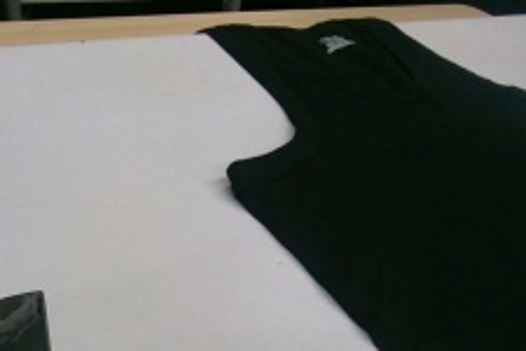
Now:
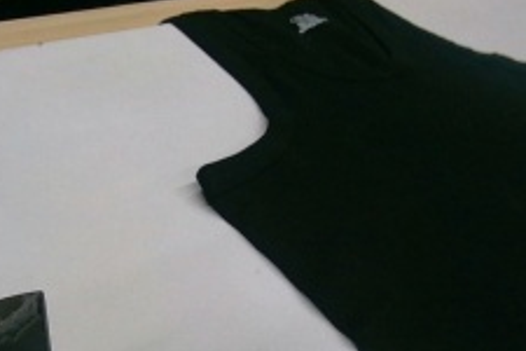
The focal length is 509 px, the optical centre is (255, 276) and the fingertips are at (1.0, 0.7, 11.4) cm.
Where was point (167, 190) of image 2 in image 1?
[197, 183]
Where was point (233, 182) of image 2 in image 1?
[261, 180]
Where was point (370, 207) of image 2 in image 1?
[390, 214]
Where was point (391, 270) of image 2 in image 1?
[409, 274]
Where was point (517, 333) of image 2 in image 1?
out of view
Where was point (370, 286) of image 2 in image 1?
[388, 288]
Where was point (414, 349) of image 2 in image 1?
out of view
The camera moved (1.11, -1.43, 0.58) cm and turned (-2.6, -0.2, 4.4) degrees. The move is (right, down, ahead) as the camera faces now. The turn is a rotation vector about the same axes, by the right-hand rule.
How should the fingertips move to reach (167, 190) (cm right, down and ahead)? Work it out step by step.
Match in image 1: (197, 183)
Lens distortion: small
Corrected for the turn = (197, 183) rotated by (2.6, 0.2, -4.4) degrees = (190, 164)
Disparity in y = 164 - 190 = -26 px
Pixels from centre = 164 - 276 = -112 px
Depth = (focal length * move down - pixels from centre * move ahead) / disparity = (509 * (-1.43) - (-112) * 0.58) / (-26) = (-727.87 - (-64.96)) / (-26) = -662.91 / (-26) = 25.5 cm
Right of the camera = (x - centre x) * depth / focal length = (167 - 255) * 25.5 / 509 = -4.4 cm
Down from the camera = (y - centre y) * depth / focal length = (190 - 276) * 25.5 / 509 = -4.3 cm
Offset = (right, down, depth) - fingertips = (-4.4, -4.3, 25.5) - (1.0, 0.7, 11.4) = (-5.4, -5.0, 14.1) cm
If I closed now, would that point be between the fingertips? no
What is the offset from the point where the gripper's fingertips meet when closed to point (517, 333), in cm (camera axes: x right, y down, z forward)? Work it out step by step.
Match in image 1: out of view, so can't triangulate
Depth: about 22.2 cm
Right of the camera = (x - centre x) * depth / focal length = (517 - 255) * 22.2 / 509 = 11.4 cm
Down from the camera = (y - centre y) * depth / focal length = (333 - 276) * 22.2 / 509 = 2.5 cm
Offset = (right, down, depth) - fingertips = (11.4, 2.5, 22.2) - (1.0, 0.7, 11.4) = (10.4, 1.8, 10.8) cm
If I closed now, would that point be between the fingertips? no
